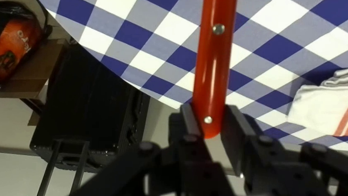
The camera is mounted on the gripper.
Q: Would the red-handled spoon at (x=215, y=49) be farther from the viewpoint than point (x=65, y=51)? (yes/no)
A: No
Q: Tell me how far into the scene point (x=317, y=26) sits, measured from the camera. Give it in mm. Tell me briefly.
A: Point (x=317, y=26) has a depth from the camera of 343 mm.
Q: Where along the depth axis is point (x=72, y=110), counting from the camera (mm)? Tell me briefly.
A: From the viewpoint of this photo, point (x=72, y=110) is 1207 mm away.
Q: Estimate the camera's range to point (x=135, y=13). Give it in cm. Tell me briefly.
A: Measured from the camera, point (x=135, y=13) is 36.5 cm away.
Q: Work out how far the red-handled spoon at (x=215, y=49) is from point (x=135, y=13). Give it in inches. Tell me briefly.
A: A string stretched from the red-handled spoon at (x=215, y=49) to point (x=135, y=13) would measure 9.4 in.
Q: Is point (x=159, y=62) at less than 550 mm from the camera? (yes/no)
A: Yes
